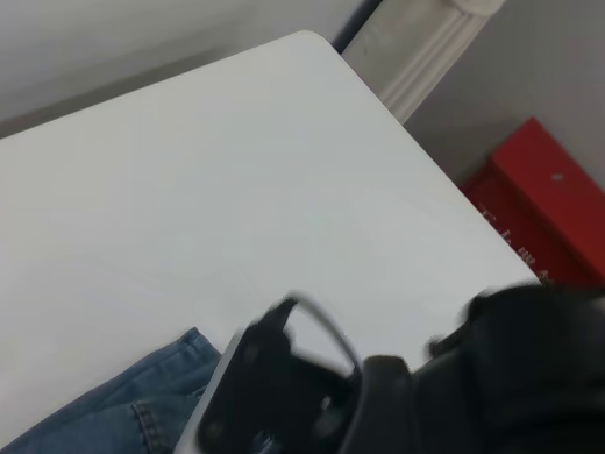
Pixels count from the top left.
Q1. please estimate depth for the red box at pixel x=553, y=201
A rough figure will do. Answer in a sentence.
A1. It's 5 feet away.

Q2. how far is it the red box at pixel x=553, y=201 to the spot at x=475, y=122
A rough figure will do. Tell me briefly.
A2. Around 1 foot, point to point.

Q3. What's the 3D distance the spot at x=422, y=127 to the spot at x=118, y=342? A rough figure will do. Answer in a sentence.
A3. It comes to 5 feet.

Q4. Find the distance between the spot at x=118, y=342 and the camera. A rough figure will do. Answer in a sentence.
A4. It's roughly 2 feet from the lens.

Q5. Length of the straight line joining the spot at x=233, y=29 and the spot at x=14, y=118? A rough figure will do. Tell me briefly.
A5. Roughly 1 foot in a straight line.

